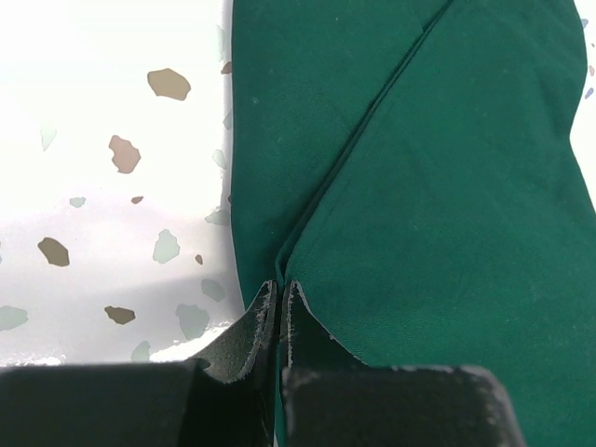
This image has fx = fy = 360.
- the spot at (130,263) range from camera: 16.3 cm
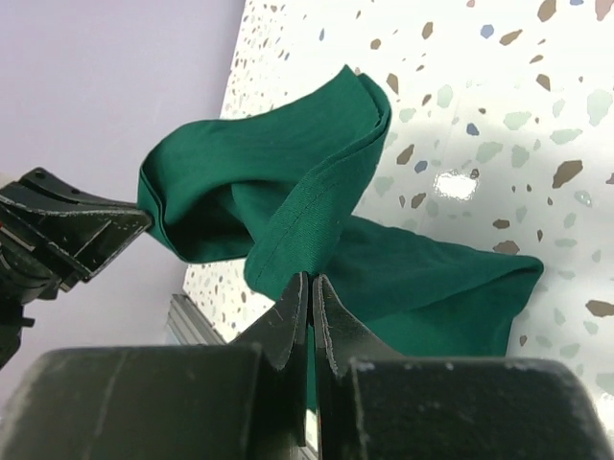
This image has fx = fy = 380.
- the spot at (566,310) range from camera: 26.9 cm
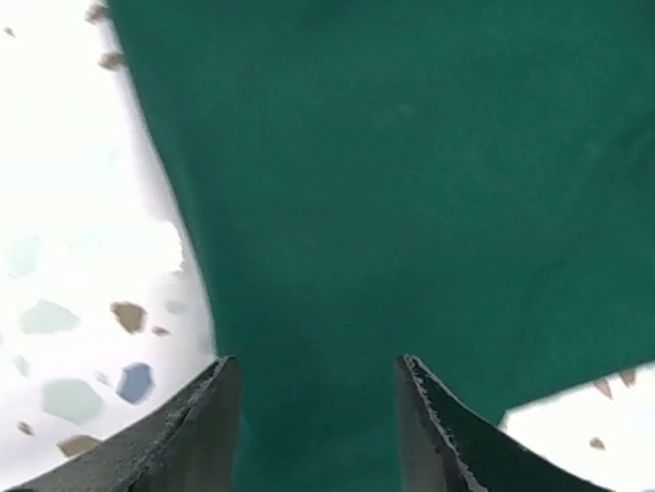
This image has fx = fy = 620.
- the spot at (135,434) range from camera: 9.6 cm
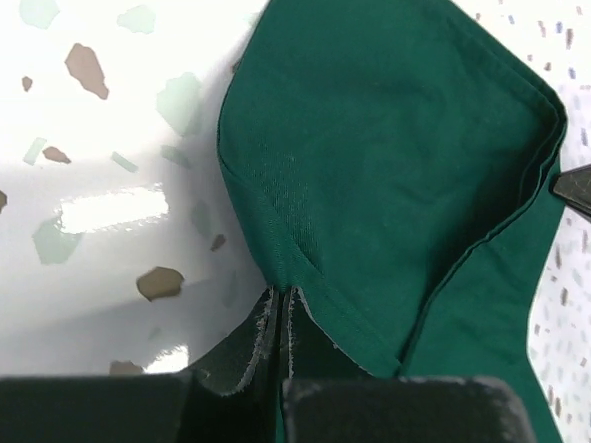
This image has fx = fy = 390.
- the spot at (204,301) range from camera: 17.3 cm
